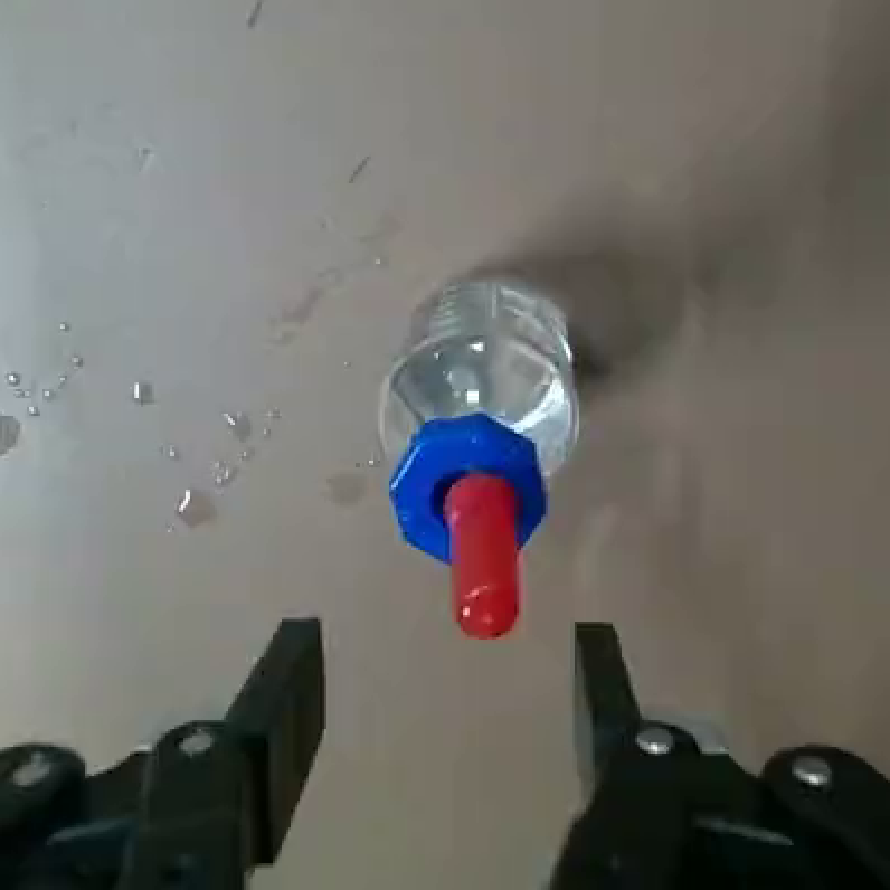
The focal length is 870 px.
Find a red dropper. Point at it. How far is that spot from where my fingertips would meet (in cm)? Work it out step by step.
Where the fingertips would meet: at (451, 660), depth ≈ 15.6 cm
Red dropper: at (479, 508), depth ≈ 18.4 cm
Ahead = object depth - fingertip depth = 18.4 - 15.6 = 2.8 cm
Right of the fingertips ≈ 0.4 cm
Down from the fingertips ≈ -2.2 cm
Distance = √(ahead² + right² + down²) = √(2.8² + 0.4² + (-2.2)²) = 3.6 cm
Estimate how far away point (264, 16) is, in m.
0.261
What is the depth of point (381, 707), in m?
0.349
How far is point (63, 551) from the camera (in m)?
0.325
